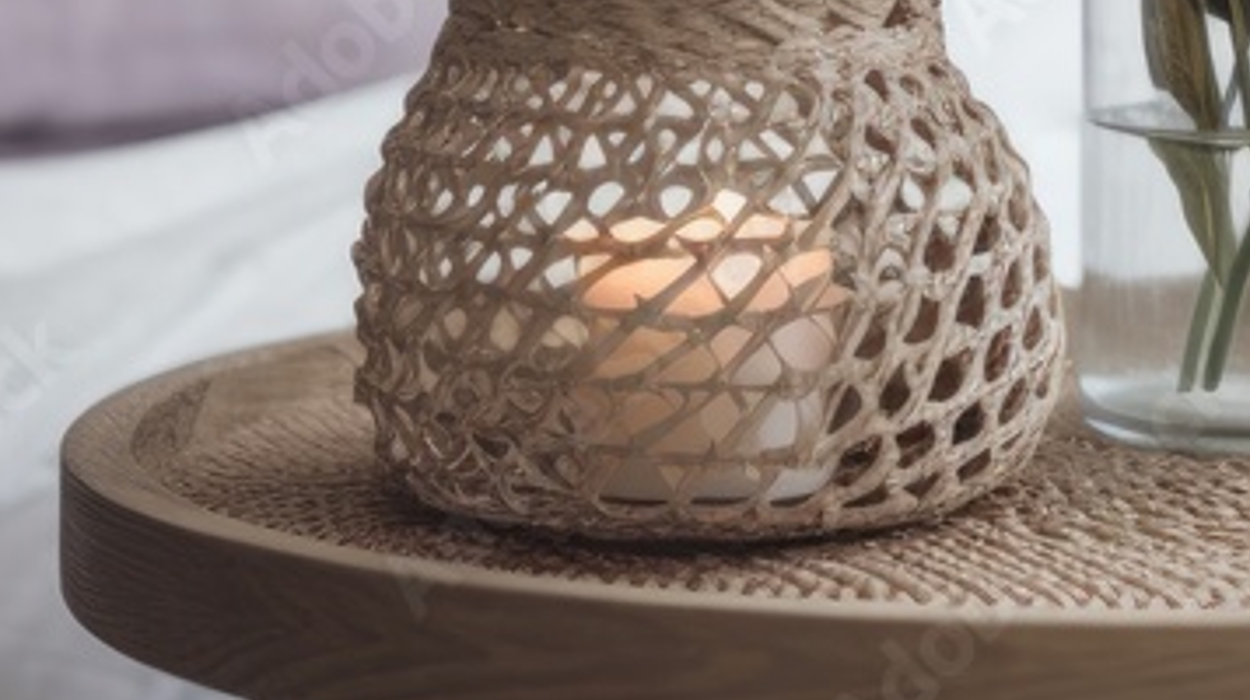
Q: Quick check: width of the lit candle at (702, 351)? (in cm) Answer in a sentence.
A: To grasp the lit candle at (702, 351), the gripper must open about 6.0 centimetres.
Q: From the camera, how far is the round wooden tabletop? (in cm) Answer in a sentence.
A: The camera sees the round wooden tabletop at a depth of 105.9 centimetres.
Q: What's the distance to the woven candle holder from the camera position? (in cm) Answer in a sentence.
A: The camera is separated from the woven candle holder by 107.0 centimetres.
